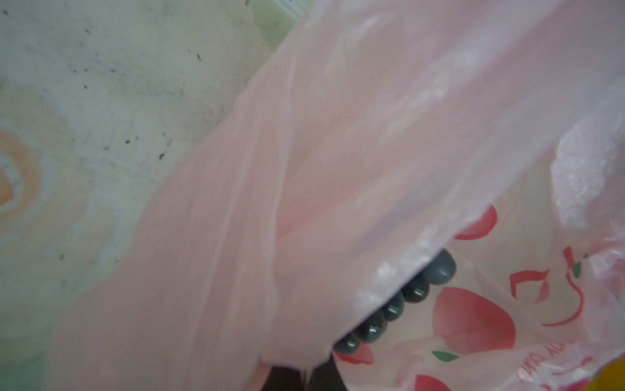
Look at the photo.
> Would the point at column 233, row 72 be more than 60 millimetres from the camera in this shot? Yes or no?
yes
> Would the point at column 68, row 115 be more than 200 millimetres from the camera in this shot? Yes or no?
no
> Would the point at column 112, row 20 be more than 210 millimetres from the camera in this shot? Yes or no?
no
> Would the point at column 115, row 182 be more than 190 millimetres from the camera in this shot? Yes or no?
no
